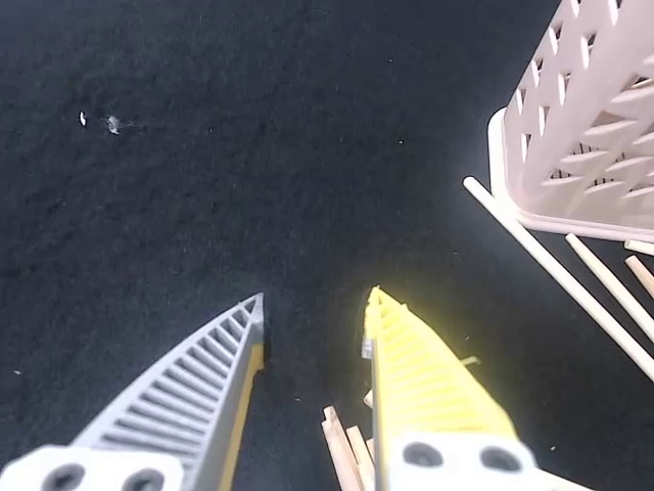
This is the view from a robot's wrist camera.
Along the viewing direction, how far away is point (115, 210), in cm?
20.3 cm.
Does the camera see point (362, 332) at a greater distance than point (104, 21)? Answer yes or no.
No.
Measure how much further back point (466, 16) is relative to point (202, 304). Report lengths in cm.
9.3 cm.
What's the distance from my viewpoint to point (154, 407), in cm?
8.9 cm.
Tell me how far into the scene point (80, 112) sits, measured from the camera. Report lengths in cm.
22.8 cm.
